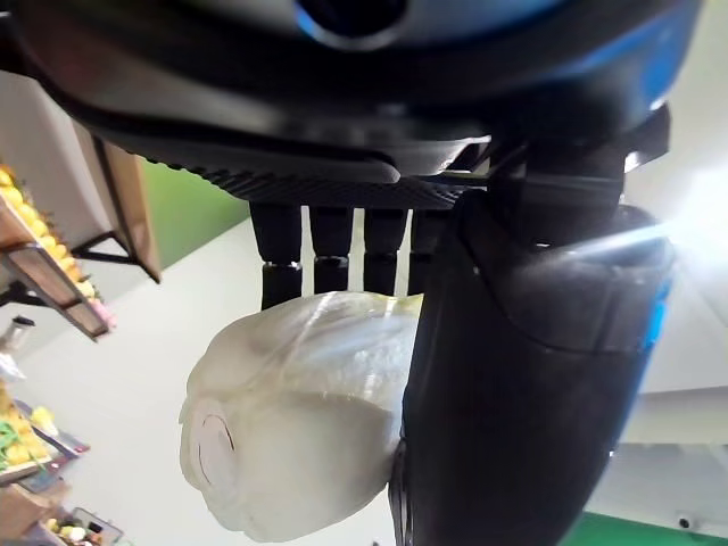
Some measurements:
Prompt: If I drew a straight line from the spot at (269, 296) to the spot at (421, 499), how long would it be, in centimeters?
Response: About 9.9 cm.

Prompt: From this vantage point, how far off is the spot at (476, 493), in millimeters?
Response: About 61 mm.

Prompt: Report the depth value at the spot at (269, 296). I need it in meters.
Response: About 0.141 m.

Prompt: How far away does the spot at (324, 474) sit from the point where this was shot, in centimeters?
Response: About 8.1 cm.

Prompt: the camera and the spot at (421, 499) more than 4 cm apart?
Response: Yes.

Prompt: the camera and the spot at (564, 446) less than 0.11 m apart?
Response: Yes.

